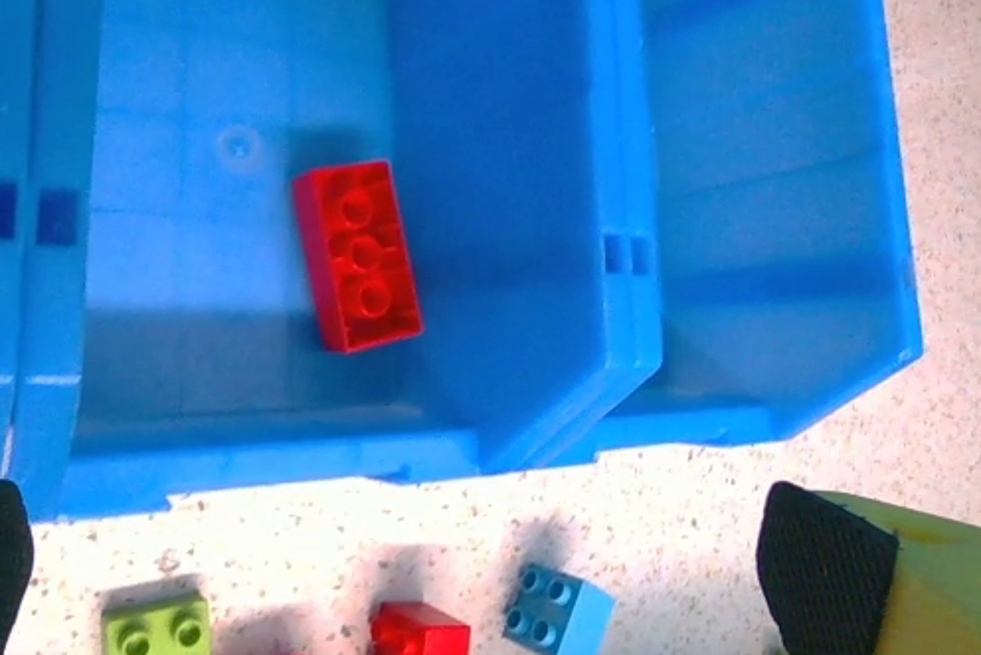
> If you rotated the image a half turn, which side of the red lego at (347,204) would the blue brick at (562,612) be on, right or left?
left
> From the viewpoint of someone looking back toward the camera, is the red lego at (347,204) right of the blue brick at (562,612)?
yes
